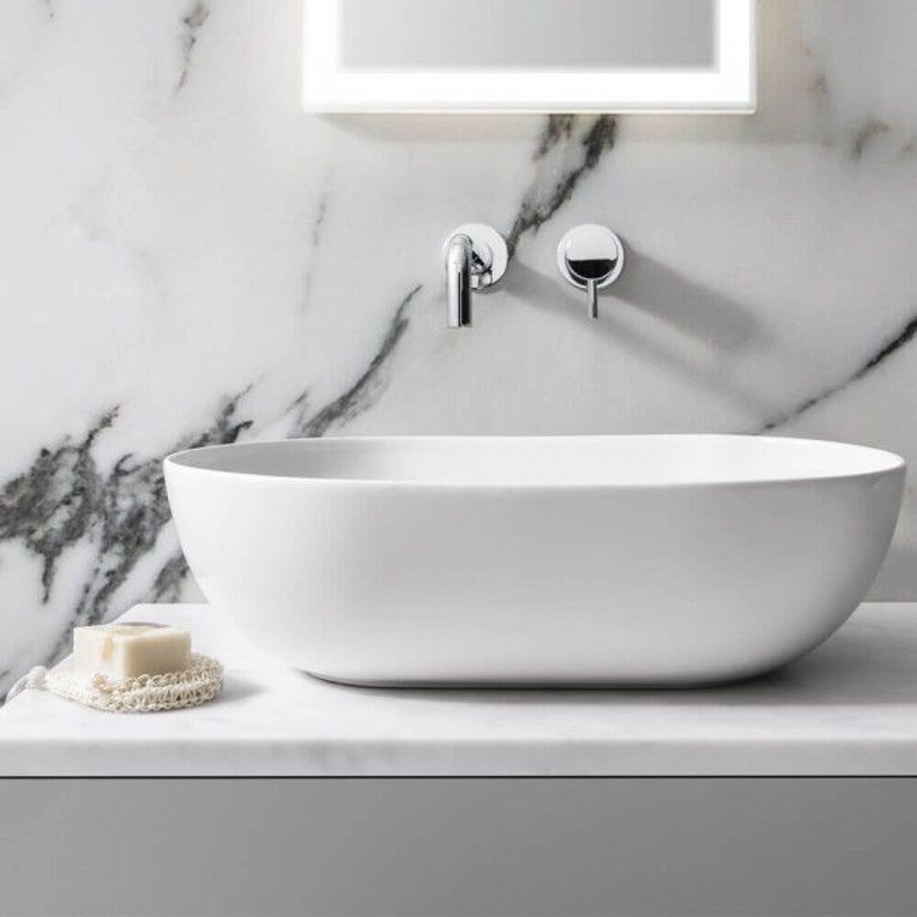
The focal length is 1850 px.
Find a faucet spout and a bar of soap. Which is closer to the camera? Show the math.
Faucet spout: at (471, 268), depth: about 165.7 cm
Bar of soap: at (130, 649), depth: about 132.9 cm
Compare the depths: 132.9 < 165.7
Closer: bar of soap
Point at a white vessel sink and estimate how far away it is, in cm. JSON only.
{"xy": [538, 555], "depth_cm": 127.0}
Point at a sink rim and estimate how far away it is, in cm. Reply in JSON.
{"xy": [508, 484], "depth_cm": 137.1}
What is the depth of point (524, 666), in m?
1.314
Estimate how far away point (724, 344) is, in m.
1.689
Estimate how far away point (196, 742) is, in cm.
124.3
